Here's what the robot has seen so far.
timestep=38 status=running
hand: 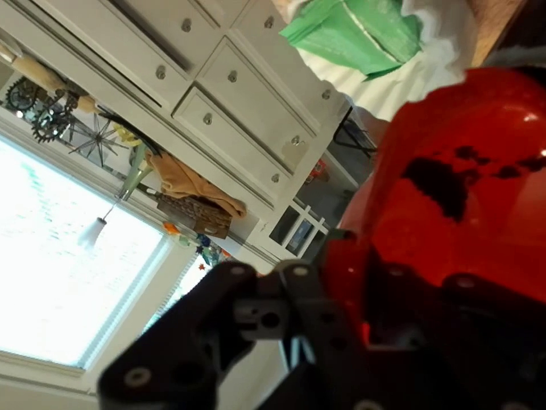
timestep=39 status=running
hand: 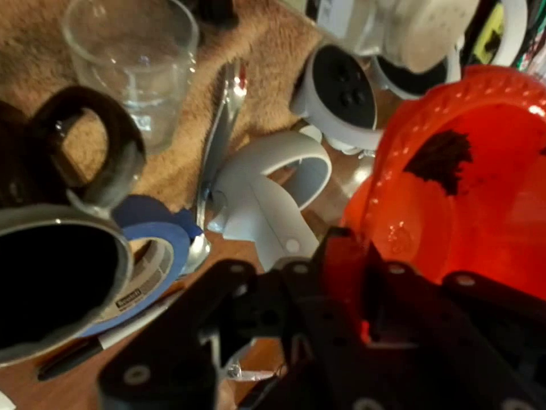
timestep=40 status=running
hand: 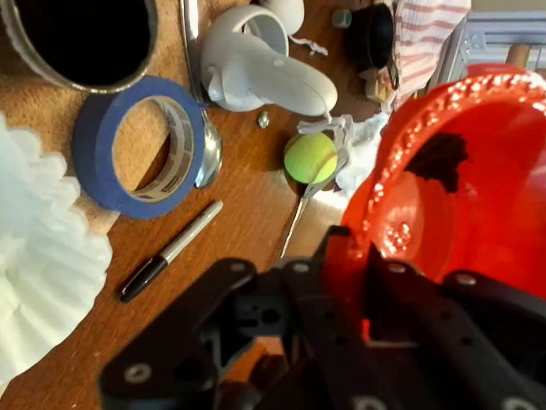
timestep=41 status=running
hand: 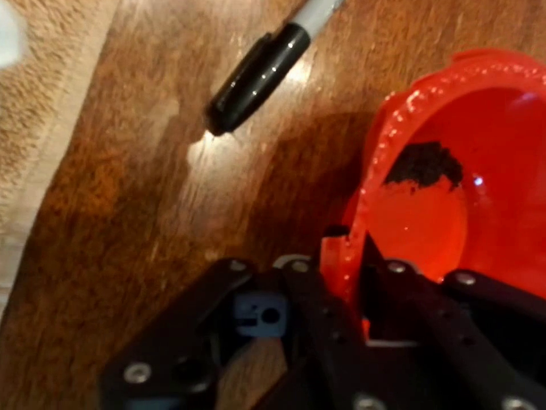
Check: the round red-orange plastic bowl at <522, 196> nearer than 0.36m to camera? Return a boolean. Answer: True
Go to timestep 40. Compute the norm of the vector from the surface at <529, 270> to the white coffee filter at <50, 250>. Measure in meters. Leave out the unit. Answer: 0.26
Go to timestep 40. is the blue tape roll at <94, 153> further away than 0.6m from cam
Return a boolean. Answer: False
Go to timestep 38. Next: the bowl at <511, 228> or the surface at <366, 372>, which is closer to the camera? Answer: surface at <366, 372>
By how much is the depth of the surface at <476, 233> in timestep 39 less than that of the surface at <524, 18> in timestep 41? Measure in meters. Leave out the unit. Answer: 0.04
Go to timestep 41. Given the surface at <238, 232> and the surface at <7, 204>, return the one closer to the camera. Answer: surface at <7, 204>
